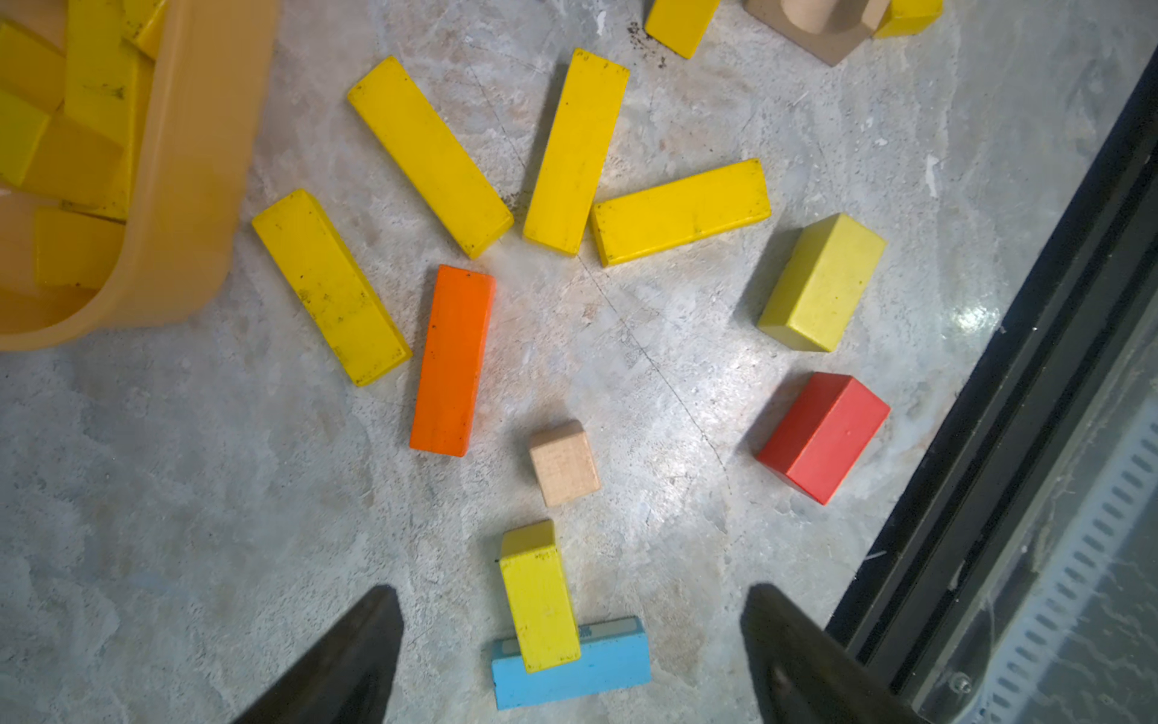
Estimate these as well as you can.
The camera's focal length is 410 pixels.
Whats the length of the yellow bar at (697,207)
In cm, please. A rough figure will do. roughly 9cm
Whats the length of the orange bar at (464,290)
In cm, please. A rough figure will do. roughly 9cm
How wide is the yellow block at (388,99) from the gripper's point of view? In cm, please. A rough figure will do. roughly 3cm
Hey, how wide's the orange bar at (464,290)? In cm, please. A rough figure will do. roughly 3cm
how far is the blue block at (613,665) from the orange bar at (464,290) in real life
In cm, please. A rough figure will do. roughly 20cm
